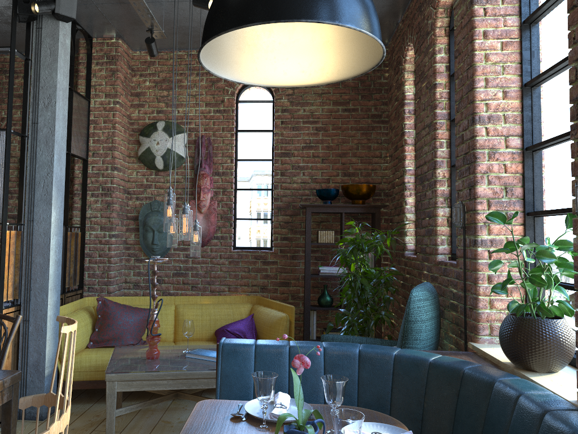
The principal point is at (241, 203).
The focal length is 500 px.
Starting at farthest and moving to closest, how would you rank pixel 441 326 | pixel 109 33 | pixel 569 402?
pixel 109 33 → pixel 441 326 → pixel 569 402

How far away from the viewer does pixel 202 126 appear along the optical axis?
5206 millimetres

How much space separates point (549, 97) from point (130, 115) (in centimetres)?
394

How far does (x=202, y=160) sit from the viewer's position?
5043mm

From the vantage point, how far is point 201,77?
5.24 m

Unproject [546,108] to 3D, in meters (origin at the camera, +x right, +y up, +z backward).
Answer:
(1.52, 0.48, -2.48)

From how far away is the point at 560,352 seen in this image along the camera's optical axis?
1.98 m

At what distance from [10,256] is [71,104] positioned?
5.26ft

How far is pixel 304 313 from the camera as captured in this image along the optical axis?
182 inches

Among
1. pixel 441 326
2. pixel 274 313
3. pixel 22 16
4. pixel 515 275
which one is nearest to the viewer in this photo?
pixel 515 275

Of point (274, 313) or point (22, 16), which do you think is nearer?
point (22, 16)

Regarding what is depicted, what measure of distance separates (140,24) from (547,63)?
3438 millimetres

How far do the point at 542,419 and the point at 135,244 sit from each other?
4143mm

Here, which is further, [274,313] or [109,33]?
[109,33]

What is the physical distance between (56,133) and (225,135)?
1.87 m

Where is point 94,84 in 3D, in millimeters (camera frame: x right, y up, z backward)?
(-1470, 1191, -4956)

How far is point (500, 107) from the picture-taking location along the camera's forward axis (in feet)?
8.71

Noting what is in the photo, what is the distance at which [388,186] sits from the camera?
494cm

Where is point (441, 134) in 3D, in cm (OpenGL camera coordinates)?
(136, 48, -339)

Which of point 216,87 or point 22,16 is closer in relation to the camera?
point 22,16

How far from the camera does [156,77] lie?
208 inches

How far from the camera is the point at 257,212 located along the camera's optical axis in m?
5.21

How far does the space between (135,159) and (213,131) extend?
2.87 ft
